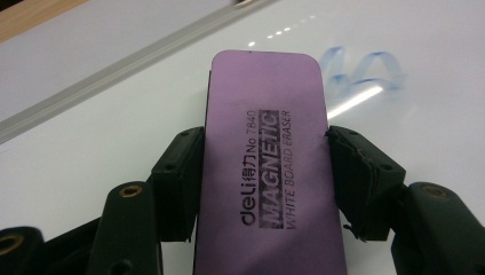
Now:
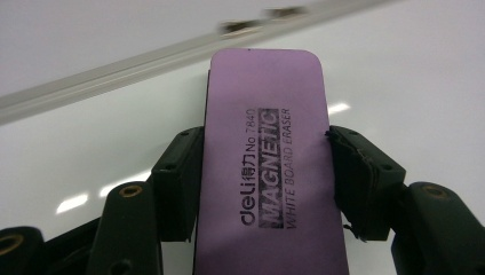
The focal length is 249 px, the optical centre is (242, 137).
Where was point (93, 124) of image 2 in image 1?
[137, 95]
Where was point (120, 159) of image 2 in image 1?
[162, 118]
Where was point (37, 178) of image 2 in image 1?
[102, 141]
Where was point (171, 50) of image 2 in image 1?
[190, 29]
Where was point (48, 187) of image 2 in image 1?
[111, 146]
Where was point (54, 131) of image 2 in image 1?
[109, 106]
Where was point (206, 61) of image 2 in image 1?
[221, 31]
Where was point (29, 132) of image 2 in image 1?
[91, 110]
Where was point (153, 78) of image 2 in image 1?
[179, 53]
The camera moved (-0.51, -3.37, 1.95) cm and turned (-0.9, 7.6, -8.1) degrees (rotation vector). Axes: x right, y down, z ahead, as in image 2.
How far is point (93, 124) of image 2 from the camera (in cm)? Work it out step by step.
Same point in image 1: (137, 95)
Lens distortion: small
With the camera's turn undone = (137, 95) rotated by (0.9, -7.6, 8.1) degrees = (103, 70)
Disparity in y = 70 - 124 = -54 px
Pixels from centre = 70 - 137 = -67 px
Depth = (focal length * move down - pixels from centre * move ahead) / disparity = (249 * (-3.37) - (-67) * 1.95) / (-54) = (-839.13 - (-130.65)) / (-54) = -708.48 / (-54) = 13.1 cm
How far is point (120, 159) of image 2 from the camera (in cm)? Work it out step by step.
Same point in image 1: (162, 118)
Lens distortion: small
With the camera's turn undone = (162, 118) rotated by (0.9, -7.6, 8.1) degrees = (128, 99)
Disparity in y = 99 - 159 = -60 px
Pixels from centre = 99 - 137 = -38 px
Depth = (focal length * move down - pixels from centre * move ahead) / disparity = (249 * (-3.37) - (-38) * 1.95) / (-60) = (-839.13 - (-74.1)) / (-60) = -765.03 / (-60) = 12.8 cm
